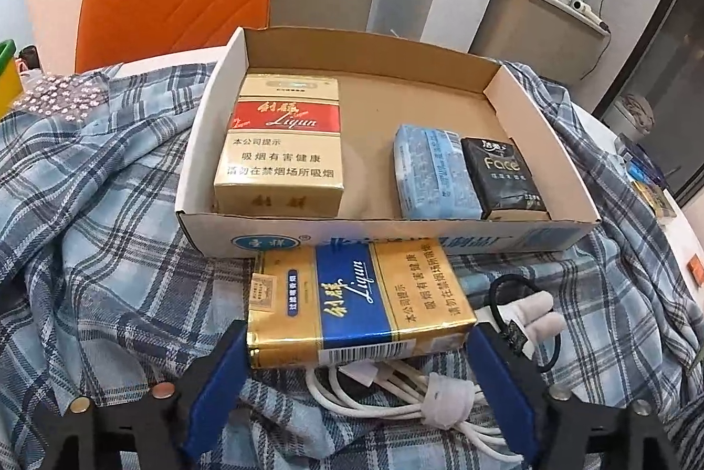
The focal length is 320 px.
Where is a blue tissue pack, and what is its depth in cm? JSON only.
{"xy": [431, 173], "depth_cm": 17.7}
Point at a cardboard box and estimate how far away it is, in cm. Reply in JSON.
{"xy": [393, 80], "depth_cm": 26.1}
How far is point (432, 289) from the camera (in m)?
0.127
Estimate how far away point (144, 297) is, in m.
0.133
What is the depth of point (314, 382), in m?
0.118
